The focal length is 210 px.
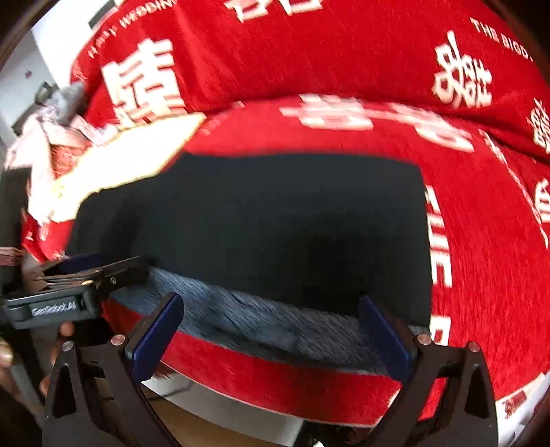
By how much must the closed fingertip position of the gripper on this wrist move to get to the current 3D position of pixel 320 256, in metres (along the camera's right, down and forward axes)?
(0.034, -0.020, 0.019)

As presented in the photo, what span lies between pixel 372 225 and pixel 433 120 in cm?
34.6

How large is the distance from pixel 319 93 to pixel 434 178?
12.60 inches

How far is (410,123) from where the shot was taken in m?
0.270

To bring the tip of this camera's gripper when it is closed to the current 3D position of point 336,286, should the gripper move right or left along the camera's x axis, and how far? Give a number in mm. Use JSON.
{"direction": "right", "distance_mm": 43}

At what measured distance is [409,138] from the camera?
0.239m

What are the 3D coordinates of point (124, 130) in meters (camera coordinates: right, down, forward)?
(-0.513, -0.361, 0.542)

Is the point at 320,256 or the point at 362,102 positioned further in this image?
the point at 362,102

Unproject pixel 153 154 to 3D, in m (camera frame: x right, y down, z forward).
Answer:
(-0.267, -0.179, 0.400)

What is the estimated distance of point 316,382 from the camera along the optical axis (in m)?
0.130

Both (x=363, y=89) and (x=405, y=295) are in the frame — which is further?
(x=363, y=89)

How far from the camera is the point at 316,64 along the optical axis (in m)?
0.320

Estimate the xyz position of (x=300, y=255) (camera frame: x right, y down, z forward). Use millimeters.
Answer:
(21, 16, 152)

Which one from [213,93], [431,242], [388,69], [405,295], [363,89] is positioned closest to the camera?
[405,295]

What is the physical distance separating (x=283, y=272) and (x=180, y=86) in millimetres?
581

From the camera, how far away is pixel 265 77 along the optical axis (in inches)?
14.73

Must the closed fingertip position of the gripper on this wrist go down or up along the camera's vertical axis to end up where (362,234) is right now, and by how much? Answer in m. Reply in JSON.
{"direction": "up", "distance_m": 0.036}

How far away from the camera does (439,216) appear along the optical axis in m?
0.157

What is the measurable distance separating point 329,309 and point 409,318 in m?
0.058

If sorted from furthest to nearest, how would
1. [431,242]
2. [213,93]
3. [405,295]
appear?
[213,93] → [431,242] → [405,295]

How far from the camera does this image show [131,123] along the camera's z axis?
0.530 metres

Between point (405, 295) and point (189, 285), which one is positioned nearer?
point (405, 295)

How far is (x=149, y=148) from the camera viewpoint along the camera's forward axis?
0.428 metres

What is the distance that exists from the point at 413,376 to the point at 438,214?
17.5cm

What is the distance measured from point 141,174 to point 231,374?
39.8 cm

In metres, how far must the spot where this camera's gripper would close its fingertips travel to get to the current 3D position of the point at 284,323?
0.024

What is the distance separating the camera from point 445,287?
124 millimetres
